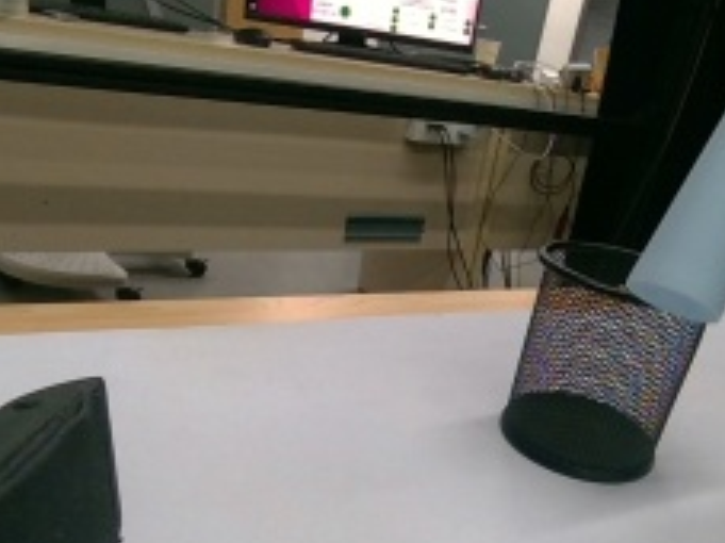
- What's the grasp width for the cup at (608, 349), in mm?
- 75 mm
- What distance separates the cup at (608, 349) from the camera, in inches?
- 12.5 in
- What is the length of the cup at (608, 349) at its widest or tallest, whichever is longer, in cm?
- 12.3 cm
